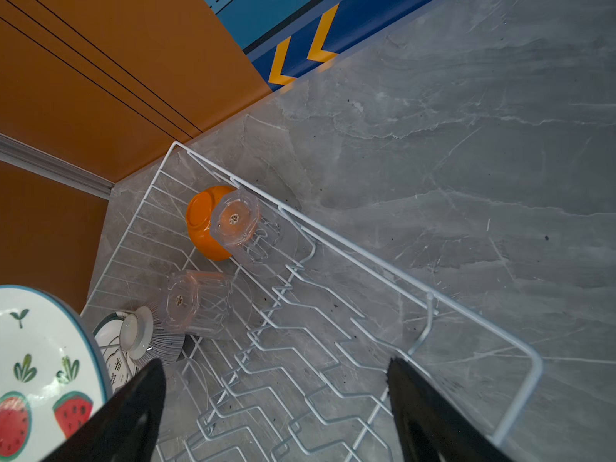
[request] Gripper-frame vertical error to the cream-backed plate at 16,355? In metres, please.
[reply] 0.082 m down
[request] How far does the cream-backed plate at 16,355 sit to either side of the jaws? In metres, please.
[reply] 0.192 m left
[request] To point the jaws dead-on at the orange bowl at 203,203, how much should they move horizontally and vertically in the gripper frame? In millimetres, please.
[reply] 101 mm left; 58 mm down
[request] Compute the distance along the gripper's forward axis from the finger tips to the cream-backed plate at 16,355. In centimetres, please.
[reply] 7.2 cm
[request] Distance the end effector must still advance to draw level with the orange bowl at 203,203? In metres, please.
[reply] 0.292 m
